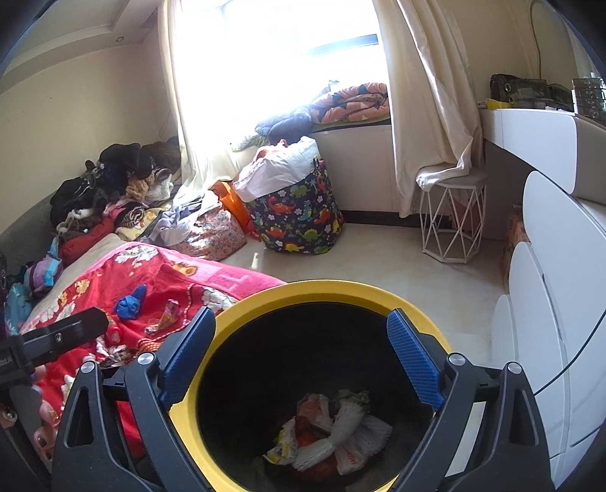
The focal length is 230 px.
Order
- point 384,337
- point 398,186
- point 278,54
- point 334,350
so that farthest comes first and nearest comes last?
1. point 278,54
2. point 398,186
3. point 334,350
4. point 384,337

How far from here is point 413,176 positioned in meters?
1.023

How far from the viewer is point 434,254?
1.053 m

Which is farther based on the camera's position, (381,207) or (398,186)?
(381,207)

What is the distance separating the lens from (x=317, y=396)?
1.101 ft

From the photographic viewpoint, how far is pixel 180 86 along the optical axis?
1.323 m

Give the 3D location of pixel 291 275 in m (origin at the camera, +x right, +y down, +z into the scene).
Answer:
(-0.052, 0.146, 1.233)

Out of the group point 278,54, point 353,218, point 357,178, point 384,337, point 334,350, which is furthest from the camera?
point 278,54

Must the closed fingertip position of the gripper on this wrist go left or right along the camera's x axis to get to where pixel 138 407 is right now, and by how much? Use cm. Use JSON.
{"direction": "left", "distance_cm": 5.1}

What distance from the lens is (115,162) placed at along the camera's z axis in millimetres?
1300

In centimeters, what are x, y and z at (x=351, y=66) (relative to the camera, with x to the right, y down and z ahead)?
(42.5, -156.3, 150.5)

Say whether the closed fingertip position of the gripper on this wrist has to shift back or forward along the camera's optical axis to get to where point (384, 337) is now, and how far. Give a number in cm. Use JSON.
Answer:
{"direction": "forward", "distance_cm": 12.1}

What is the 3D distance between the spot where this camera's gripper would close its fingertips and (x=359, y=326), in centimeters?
16.8

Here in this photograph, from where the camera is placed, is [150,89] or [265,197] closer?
[265,197]

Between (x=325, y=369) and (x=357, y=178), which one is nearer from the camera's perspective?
(x=325, y=369)

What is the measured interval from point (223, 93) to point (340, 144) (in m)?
1.312

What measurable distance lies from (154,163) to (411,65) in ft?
6.193

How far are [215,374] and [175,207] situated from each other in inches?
61.94

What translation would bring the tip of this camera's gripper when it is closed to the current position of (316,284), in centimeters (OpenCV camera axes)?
(1.7, 0.8, 15.7)

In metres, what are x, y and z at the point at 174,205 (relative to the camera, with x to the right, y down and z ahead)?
(-0.961, -0.325, 1.550)

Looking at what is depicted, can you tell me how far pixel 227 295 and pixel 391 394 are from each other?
0.285 metres

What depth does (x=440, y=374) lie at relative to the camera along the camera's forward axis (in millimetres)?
64

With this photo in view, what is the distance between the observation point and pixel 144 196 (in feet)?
4.889

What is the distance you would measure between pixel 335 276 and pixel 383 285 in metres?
0.251

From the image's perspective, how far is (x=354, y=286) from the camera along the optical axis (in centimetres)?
27.0

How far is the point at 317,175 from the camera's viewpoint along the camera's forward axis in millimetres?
1203

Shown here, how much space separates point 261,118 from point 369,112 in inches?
34.75
